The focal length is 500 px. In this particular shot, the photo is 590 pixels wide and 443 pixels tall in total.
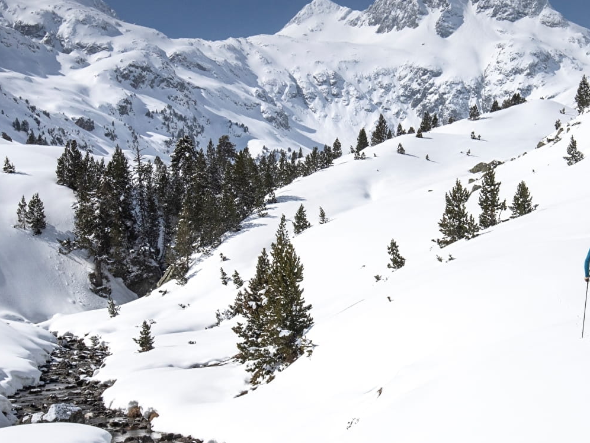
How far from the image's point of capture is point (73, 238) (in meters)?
80.9

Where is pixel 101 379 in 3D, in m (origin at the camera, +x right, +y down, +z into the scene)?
(-12.27, 10.38, 37.35)

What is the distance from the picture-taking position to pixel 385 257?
49.3 meters

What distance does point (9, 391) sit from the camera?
3404cm

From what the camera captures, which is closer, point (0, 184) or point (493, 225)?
point (493, 225)

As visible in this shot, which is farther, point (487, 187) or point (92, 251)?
point (92, 251)

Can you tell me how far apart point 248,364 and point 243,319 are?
1573 centimetres

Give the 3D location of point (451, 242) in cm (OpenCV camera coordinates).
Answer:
(1346, 186, 4111)

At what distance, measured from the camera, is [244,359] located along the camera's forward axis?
3025 centimetres

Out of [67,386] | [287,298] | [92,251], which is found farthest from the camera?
[92,251]

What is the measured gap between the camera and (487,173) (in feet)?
153

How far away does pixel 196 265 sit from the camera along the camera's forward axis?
7298 centimetres

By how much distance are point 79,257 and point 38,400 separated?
48.5 meters

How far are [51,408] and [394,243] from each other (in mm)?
25084

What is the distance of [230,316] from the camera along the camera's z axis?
169ft

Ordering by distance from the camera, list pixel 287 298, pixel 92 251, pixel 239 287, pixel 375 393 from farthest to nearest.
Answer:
pixel 92 251 > pixel 239 287 > pixel 287 298 > pixel 375 393

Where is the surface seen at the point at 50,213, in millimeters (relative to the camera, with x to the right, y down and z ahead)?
(-34916, -1554, 83293)

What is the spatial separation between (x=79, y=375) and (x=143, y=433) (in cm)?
1697

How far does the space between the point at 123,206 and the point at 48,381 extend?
51509mm

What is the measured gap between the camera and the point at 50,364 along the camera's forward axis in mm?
43997

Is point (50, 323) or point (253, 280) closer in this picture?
point (253, 280)

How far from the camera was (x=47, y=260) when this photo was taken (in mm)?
77212

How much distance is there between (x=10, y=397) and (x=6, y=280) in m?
42.5
